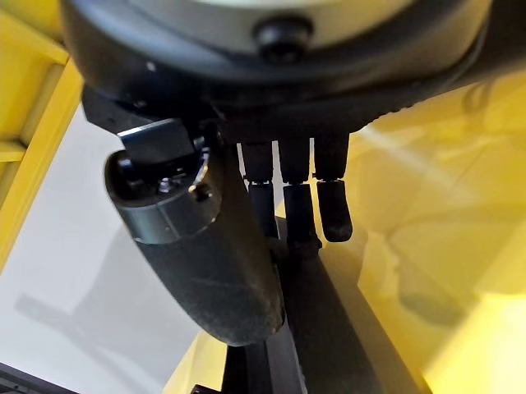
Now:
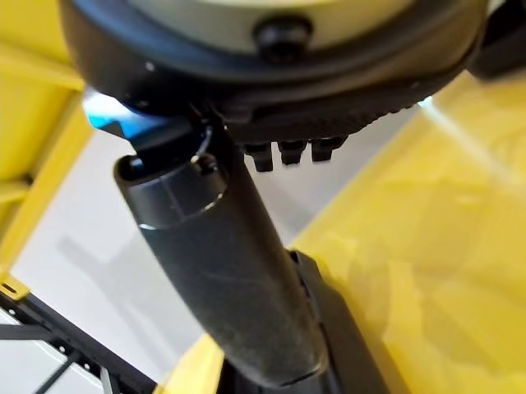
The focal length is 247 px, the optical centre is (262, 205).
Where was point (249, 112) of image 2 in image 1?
on the gripper
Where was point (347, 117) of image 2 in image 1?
on the gripper
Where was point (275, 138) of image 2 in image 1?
on the gripper
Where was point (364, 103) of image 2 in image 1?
on the gripper
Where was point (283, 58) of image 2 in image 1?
on the gripper
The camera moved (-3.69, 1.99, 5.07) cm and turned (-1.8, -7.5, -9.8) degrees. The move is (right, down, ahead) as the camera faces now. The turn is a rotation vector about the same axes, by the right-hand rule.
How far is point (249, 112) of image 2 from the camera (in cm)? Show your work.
Match in image 1: it moves with the camera, so can't triangulate
Depth ≈ 5.6 cm
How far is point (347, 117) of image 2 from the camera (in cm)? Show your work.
Match in image 1: it moves with the camera, so can't triangulate
Depth ≈ 6.2 cm
